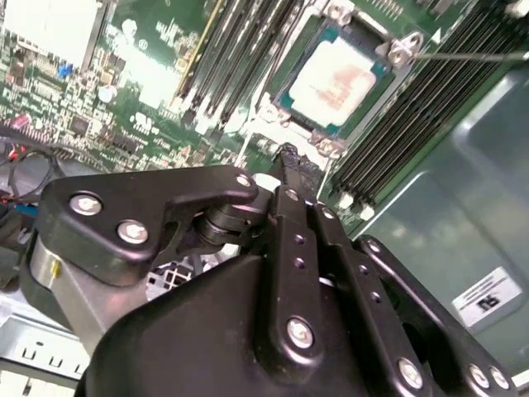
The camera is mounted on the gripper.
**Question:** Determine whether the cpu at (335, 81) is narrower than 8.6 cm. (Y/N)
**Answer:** Y

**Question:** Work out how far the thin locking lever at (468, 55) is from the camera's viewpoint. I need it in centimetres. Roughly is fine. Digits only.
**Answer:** 20

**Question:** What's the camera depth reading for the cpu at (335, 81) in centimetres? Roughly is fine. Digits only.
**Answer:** 20

